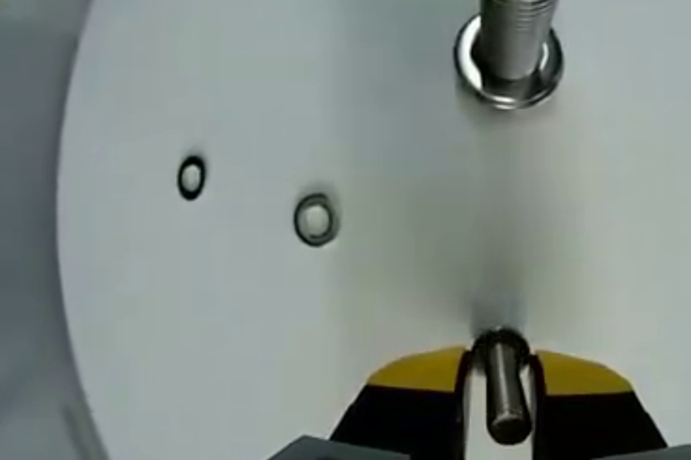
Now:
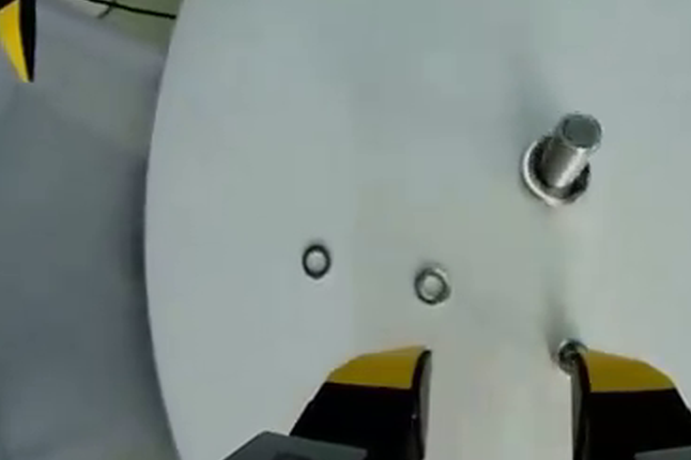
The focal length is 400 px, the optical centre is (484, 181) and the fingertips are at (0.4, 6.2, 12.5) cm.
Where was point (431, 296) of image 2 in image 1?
[314, 233]
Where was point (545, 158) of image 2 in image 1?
[486, 33]
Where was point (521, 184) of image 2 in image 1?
[459, 82]
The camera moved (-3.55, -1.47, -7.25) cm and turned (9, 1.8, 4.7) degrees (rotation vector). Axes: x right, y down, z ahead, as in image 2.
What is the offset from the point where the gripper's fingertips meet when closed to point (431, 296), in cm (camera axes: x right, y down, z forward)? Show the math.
Same point in image 1: (314, 233)
Lens distortion: small
Without the rotation = (314, 233) rotated by (-9, -1.8, -4.7) degrees = (300, 315)
Disparity in x = 300 - 431 = -131 px
Pixels from centre = 300 - 484 = -184 px
Depth = (focal length * move right - pixels from centre * move ahead) / disparity = (400 * (-3.55) - (-184) * (-7.25)) / (-131) = (-1420 - 1334) / (-131) = -2754 / (-131) = 21.0 cm
Right of the camera ~ -2.9 cm
Down from the camera ~ 6.2 cm
From the fingertips = (right, down, depth) - fingertips = (-2.9, 6.2, 21.0) - (0.4, 6.2, 12.5) = (-3.3, 0.0, 8.5) cm
Between the fingers? no
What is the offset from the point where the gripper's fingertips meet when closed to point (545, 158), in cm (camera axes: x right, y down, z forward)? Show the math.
Same point in image 1: (486, 33)
Lens distortion: small
Without the rotation = (486, 33) rotated by (-9, -1.8, -4.7) degrees = (464, 102)
Disparity in x = 464 - 545 = -81 px
Pixels from centre = 464 - 484 = -20 px
Depth = (focal length * move right - pixels from centre * move ahead) / disparity = (400 * (-3.55) - (-20) * (-7.25)) / (-81) = (-1420 - 145) / (-81) = -1565 / (-81) = 19.3 cm
Right of the camera = (x - centre x) * depth / focal length = (545 - 484) * 19.3 / 400 = 2.9 cm
Down from the camera = (y - centre y) * depth / focal length = (158 - 181) * 19.3 / 400 = -1.1 cm
From the fingertips = (right, down, depth) - fingertips = (2.9, -1.1, 19.3) - (0.4, 6.2, 12.5) = (2.5, -7.3, 6.8) cm
Between the fingers? no
